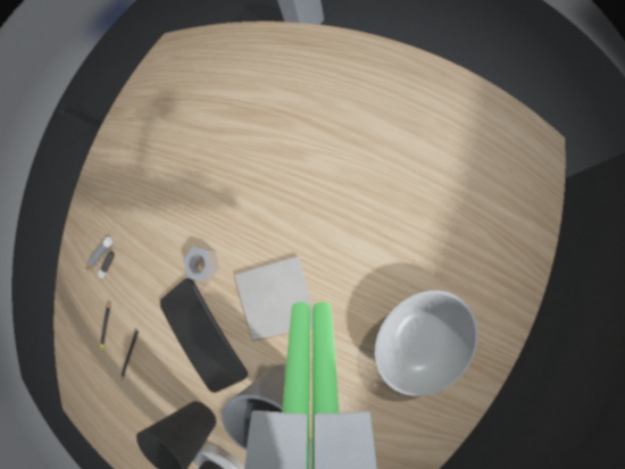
The gap from the gripper tips to the pencil at pixel (130, 353) is around three hundred seventy-one millimetres.
Horizontally, the bowl at pixel (426, 343) is offset from the gripper to the right.
In camera coordinates, the nut at pixel (194, 260) has a depth of two hundred eighty-four millimetres.
In this image, the nut at pixel (194, 260) sits on the gripper's left.
